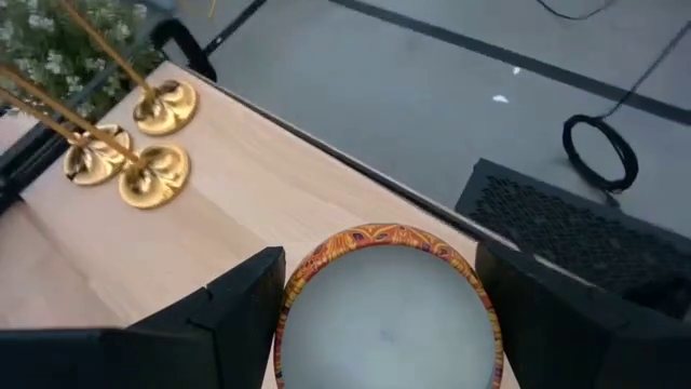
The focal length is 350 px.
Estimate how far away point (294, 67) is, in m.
1.712
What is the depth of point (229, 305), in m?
0.066
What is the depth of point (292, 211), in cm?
28.4
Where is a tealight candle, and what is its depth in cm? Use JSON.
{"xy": [383, 314], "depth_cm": 9.3}
